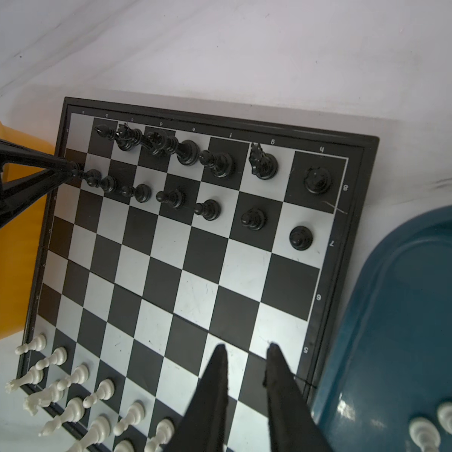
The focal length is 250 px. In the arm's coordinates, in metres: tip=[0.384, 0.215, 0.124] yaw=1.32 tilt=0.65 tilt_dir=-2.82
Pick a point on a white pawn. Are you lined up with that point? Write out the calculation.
White pawn: pixel (104, 393)
Going straight down, the gripper lands at: (290, 298)
Offset right in the image ≈ -0.173 m
Offset up in the image ≈ -0.094 m
Image right, in the arm's axes = (cos(yaw), sin(yaw)) = (cos(1.32), sin(1.32)) = (0.248, 0.969)
Image up, in the arm's axes = (-sin(yaw), cos(yaw)) = (-0.969, 0.248)
Move = offset right × image right + offset up × image up = -0.173 × (0.248, 0.969) + (-0.094) × (-0.969, 0.248) = (0.048, -0.191) m
New position = tip + move = (0.384, 0.215) + (0.048, -0.191) = (0.432, 0.024) m
Distance to move = √(0.048² + (-0.191)²) = 0.197 m
Lined up (within 0.02 m)? 0.197 ≥ 0.02, so no
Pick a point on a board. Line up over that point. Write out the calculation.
Board: pixel (154, 283)
Going straight down, the gripper lands at: (290, 298)
Offset right in the image ≈ -0.121 m
Offset up in the image ≈ 0.002 m
Image right, in the arm's axes = (cos(yaw), sin(yaw)) = (cos(1.32), sin(1.32)) = (0.248, 0.969)
Image up, in the arm's axes = (-sin(yaw), cos(yaw)) = (-0.969, 0.248)
Move = offset right × image right + offset up × image up = -0.121 × (0.248, 0.969) + 0.002 × (-0.969, 0.248) = (-0.032, -0.117) m
New position = tip + move = (0.384, 0.215) + (-0.032, -0.117) = (0.352, 0.098) m
Distance to move = √((-0.032)² + (-0.117)²) = 0.121 m
Lined up to begin with (within 0.02 m)? 0.121 ≥ 0.02, so no
